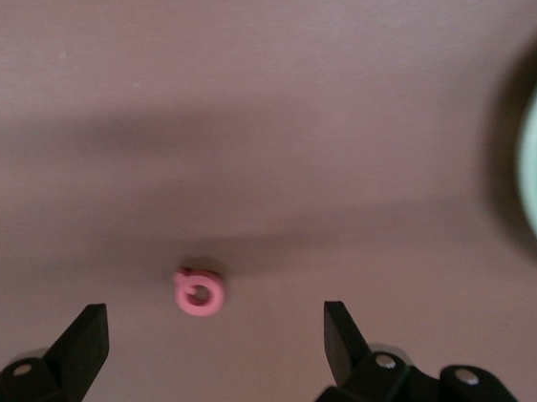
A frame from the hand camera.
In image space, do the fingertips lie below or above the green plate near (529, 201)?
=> below
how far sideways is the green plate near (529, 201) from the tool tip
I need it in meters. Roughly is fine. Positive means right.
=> +0.18
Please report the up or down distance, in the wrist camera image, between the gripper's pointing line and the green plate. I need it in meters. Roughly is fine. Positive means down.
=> -0.04
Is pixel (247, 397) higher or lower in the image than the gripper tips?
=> lower
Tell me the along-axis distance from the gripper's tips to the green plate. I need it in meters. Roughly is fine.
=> 0.05
